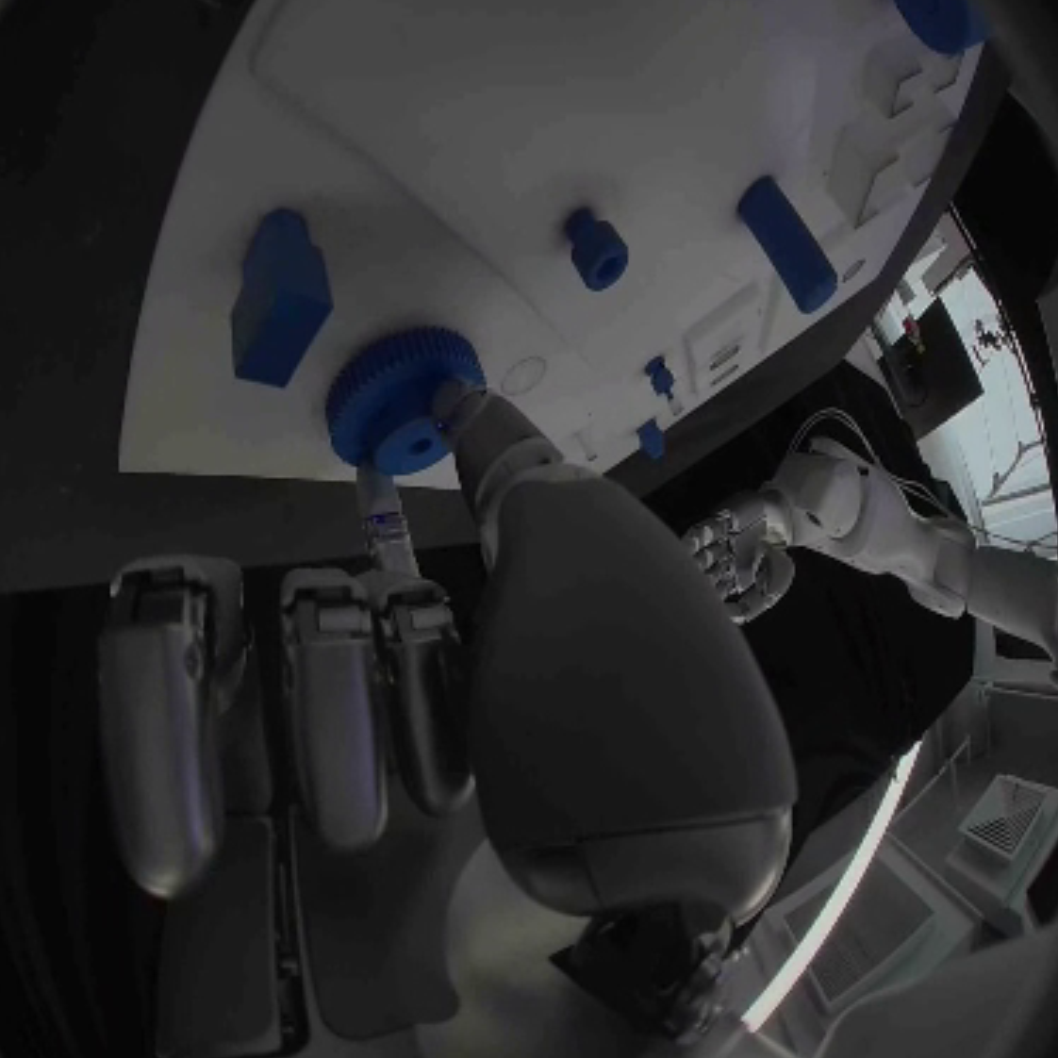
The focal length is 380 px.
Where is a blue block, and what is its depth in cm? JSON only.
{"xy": [281, 304], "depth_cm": 5.7}
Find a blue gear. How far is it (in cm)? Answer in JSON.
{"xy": [380, 403], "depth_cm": 12.0}
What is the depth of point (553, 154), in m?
0.066
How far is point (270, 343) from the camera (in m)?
0.063
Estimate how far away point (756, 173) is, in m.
0.082
